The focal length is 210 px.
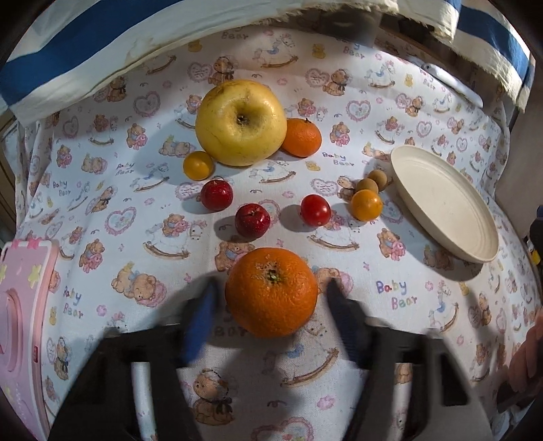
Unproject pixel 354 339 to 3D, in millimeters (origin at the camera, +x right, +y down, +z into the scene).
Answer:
(35, 46, 72)

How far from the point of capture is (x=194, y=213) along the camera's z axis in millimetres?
168

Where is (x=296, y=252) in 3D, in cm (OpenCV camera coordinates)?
(1.9, 1.9, 15.2)

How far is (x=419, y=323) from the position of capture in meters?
0.118

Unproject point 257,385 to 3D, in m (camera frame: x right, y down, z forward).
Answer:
(-0.008, 0.092, 0.094)

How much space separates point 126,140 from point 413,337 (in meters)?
0.320

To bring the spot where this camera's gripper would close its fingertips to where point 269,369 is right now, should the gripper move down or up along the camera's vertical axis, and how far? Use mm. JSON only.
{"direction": "down", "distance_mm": 49}

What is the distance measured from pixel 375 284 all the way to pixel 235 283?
0.106 meters

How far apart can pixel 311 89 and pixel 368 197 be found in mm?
145

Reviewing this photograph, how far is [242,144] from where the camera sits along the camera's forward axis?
0.163 metres

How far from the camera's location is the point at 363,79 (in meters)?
0.187

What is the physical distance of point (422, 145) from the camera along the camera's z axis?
0.866ft

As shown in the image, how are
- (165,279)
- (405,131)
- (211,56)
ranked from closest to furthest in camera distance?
(165,279) → (211,56) → (405,131)

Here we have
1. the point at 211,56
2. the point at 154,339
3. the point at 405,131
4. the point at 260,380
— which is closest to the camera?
the point at 154,339

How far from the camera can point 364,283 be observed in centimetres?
13.9

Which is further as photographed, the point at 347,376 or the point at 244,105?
the point at 244,105

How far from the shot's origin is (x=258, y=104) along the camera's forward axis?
15.1 cm

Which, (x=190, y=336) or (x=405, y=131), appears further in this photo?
(x=405, y=131)

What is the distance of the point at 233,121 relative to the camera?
15.6cm

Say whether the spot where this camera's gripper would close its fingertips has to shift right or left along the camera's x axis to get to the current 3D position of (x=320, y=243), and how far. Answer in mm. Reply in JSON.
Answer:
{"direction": "right", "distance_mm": 39}

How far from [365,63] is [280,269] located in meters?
0.247

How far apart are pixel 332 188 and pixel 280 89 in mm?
128

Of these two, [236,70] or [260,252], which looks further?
[236,70]

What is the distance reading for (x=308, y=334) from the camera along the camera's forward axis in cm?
11.6

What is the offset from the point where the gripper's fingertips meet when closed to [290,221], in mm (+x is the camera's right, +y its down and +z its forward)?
(17, -39, 40)

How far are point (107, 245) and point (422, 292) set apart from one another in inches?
10.68

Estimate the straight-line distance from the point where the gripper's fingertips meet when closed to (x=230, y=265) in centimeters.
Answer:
3.0
